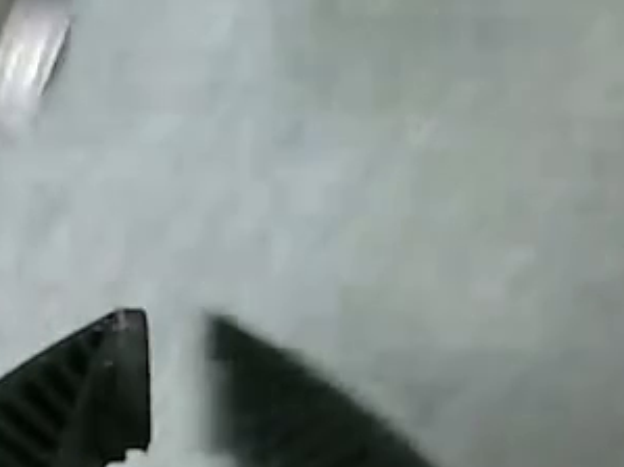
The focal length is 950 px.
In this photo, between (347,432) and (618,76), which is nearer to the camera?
(347,432)

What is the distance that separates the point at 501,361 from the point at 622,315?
2.6 cm

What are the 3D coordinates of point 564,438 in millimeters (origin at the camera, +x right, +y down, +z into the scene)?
(52, 43, 211)

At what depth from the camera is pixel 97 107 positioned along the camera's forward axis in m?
0.176

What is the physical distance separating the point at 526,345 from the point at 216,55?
0.088m

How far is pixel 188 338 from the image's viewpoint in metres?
0.192

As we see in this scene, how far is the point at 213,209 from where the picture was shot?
0.185 metres

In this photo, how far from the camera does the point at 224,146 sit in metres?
0.182

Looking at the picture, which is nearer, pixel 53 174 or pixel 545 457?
pixel 53 174

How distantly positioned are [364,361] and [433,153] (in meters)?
0.045

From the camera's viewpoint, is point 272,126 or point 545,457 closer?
point 272,126

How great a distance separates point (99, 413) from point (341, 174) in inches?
3.38

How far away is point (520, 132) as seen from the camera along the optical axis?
0.625 ft

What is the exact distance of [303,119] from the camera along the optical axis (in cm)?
18.3

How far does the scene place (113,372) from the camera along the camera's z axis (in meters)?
0.118

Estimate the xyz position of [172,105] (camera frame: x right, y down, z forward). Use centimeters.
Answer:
(-2.6, -2.4, 17.8)

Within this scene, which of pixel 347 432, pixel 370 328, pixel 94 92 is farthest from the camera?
pixel 370 328

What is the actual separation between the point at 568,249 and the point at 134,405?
0.358ft

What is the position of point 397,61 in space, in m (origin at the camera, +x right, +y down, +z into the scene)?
(0.016, -0.033, 0.182)

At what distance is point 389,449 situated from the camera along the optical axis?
102mm

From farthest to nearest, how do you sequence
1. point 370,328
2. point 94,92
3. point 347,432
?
1. point 370,328
2. point 94,92
3. point 347,432

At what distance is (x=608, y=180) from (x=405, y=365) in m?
0.054

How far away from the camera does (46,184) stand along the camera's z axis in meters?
0.178
